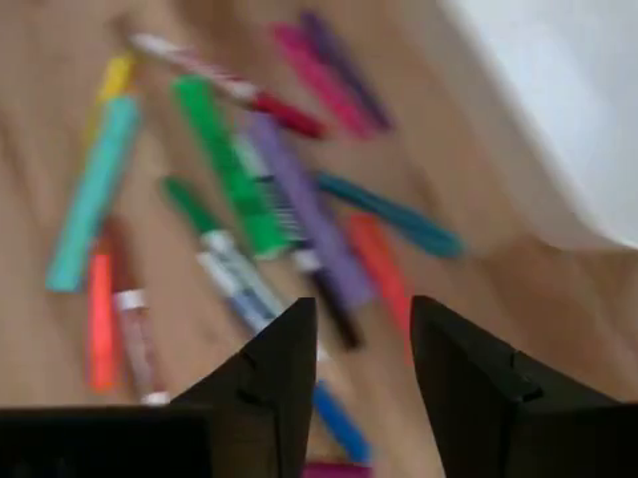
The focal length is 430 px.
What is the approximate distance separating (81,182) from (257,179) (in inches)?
4.73

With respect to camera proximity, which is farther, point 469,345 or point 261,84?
point 261,84

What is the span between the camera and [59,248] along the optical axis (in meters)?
0.27

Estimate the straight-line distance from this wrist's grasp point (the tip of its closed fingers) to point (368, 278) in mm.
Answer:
113

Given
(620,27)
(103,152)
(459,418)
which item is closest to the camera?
(459,418)

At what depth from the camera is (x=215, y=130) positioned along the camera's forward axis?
0.25 m

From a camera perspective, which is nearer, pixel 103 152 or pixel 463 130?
pixel 463 130

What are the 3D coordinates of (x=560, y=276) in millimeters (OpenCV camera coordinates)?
(120, 19, 210)

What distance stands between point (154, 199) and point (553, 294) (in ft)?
0.74

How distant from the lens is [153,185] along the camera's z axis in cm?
26.3

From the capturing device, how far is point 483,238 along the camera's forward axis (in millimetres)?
220

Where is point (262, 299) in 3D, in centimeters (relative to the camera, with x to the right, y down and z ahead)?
(-3.1, 3.3, 23.6)

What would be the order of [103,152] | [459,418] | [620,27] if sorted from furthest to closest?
1. [103,152]
2. [620,27]
3. [459,418]

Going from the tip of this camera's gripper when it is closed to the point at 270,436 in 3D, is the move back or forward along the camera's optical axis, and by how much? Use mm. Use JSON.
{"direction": "back", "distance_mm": 52}

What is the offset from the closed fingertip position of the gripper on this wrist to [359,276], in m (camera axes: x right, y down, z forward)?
(0.008, 0.000, 0.110)

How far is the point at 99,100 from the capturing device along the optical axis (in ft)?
0.92

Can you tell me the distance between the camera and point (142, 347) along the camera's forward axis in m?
0.25

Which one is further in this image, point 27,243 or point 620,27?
point 27,243

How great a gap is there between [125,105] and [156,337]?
140mm

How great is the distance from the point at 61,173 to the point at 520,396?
299 millimetres

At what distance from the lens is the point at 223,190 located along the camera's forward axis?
24.9 centimetres

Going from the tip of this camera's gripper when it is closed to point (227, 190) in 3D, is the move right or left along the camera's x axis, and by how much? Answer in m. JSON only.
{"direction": "left", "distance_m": 0.064}

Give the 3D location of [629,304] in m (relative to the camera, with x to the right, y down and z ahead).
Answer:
(0.149, 0.032, 0.202)

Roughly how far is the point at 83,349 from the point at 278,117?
0.589ft

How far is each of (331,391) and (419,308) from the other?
144 millimetres

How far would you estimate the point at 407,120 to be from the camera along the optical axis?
9.34 inches

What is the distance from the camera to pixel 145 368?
24.6 centimetres
